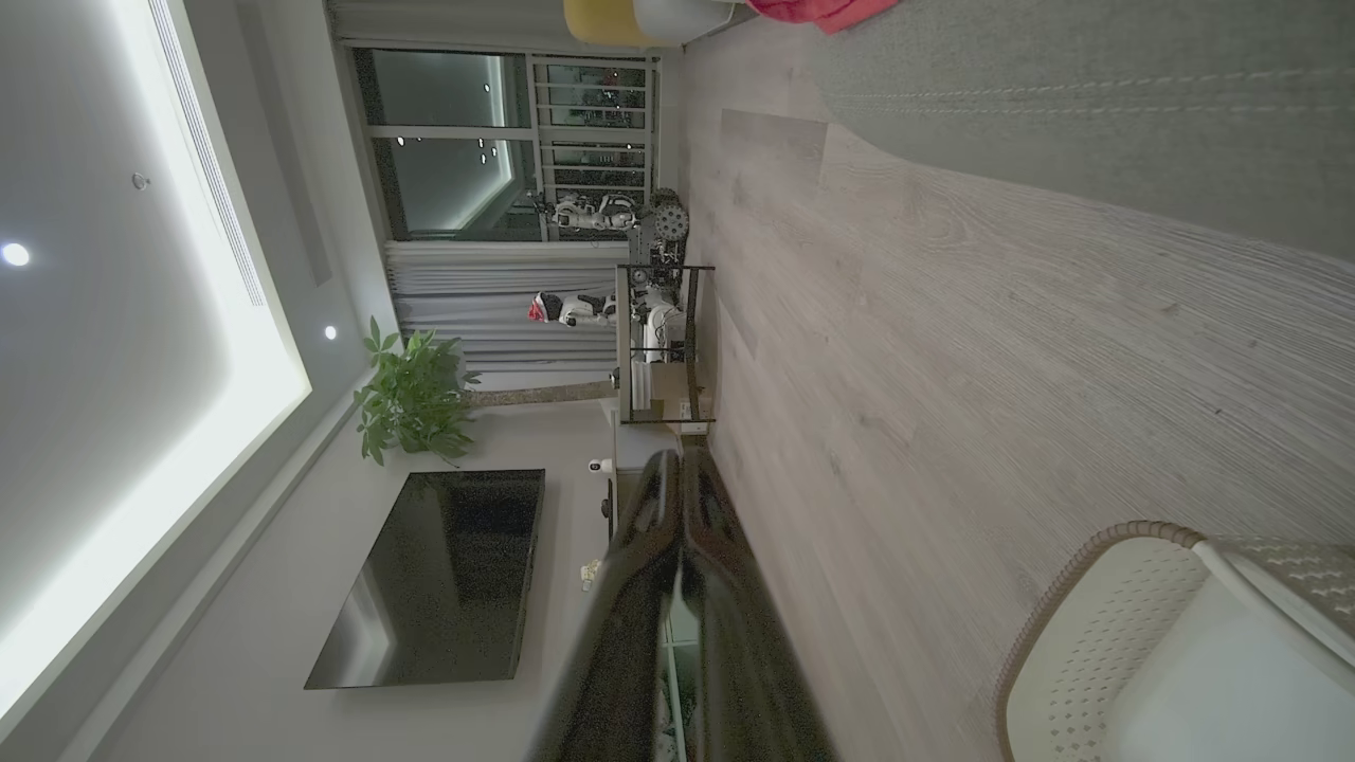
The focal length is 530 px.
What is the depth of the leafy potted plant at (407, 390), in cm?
387.5
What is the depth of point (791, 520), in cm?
155.4
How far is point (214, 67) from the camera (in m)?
3.00
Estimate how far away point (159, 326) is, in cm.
267.6
